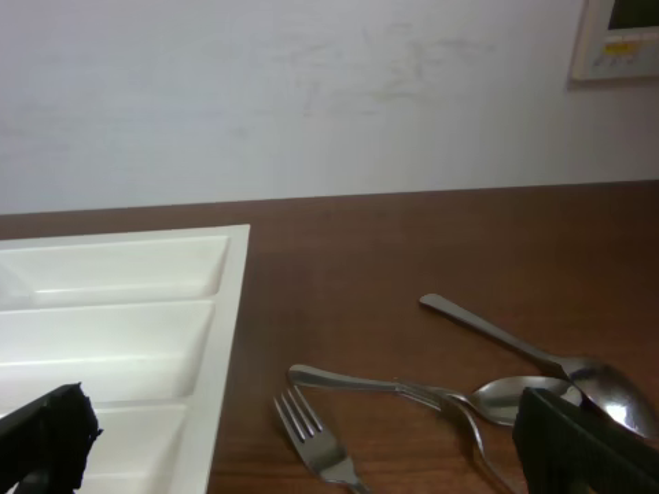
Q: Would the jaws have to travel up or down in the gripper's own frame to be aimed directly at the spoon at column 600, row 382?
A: In the gripper's own frame, the vertical direction toward the spoon at column 600, row 382 is down.
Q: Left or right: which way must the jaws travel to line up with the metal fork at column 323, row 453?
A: Measured against the claw, the metal fork at column 323, row 453 lies right.
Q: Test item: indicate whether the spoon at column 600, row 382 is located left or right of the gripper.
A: With the gripper as reference, the spoon at column 600, row 382 sits to the right.
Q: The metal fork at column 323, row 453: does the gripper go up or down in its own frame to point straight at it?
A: For pointing at the metal fork at column 323, row 453, the required vertical shift in the end effector's frame is down.
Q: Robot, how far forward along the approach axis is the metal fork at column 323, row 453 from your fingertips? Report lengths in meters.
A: The fingertips would draw level with the metal fork at column 323, row 453 after a forward move of 0.125m.
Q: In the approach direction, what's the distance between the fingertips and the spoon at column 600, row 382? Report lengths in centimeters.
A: Ignoring sideways offset, the spoon at column 600, row 382 is ahead of the fingertips along the approach axis by 17.3cm.
